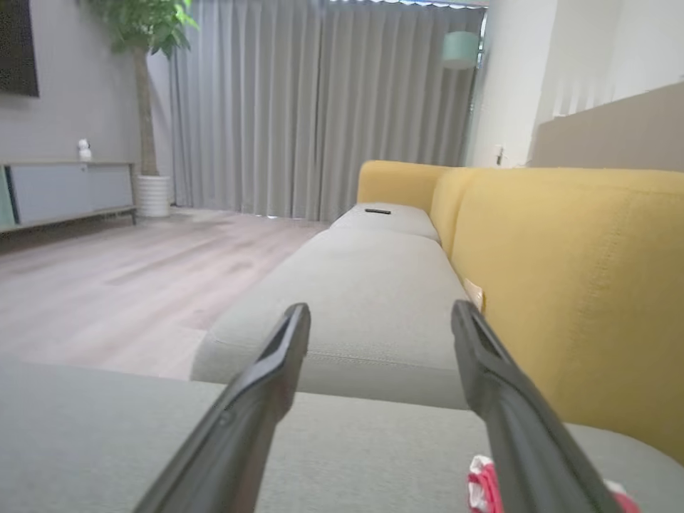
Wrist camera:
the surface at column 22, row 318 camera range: 134 cm.
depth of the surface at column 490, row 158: 235 cm.
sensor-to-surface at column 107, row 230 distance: 274 cm.
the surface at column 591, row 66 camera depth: 147 cm.
